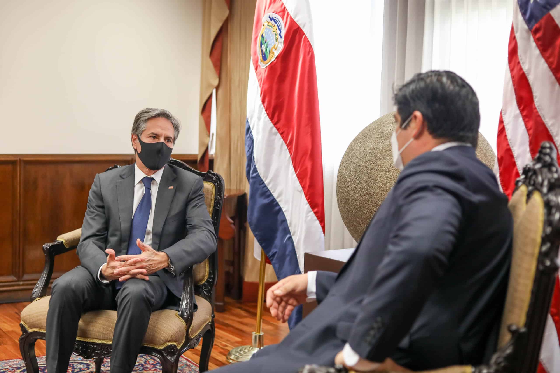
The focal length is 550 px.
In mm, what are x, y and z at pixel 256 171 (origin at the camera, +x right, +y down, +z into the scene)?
(-130, -82, 3014)

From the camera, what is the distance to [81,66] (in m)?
4.51

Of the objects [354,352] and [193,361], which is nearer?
[354,352]

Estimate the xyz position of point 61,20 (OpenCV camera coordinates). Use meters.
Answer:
(-1.76, -1.34, 4.41)

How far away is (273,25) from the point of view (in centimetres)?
297

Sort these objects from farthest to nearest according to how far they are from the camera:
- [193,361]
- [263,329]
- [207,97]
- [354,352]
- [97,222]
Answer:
[207,97], [263,329], [193,361], [97,222], [354,352]

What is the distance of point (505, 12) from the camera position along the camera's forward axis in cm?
303

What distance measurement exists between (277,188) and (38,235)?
2.39 meters

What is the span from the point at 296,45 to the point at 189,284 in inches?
54.8

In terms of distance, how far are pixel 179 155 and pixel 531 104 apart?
11.1 feet

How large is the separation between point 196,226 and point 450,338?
1.59 metres

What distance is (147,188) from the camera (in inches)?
102

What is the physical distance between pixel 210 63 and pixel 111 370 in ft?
10.1

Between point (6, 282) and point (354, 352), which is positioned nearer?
point (354, 352)

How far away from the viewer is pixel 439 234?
1042 millimetres

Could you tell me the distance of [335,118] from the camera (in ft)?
13.4

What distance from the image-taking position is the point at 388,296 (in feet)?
3.44

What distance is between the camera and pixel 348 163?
8.46 feet

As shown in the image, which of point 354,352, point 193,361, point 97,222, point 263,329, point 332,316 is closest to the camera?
point 354,352

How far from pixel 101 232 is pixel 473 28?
2376mm

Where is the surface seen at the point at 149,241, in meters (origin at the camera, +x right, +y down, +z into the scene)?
(-0.60, 0.25, 2.52)

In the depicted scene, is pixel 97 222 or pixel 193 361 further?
pixel 193 361

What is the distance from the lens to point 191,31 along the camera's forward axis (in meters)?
4.94
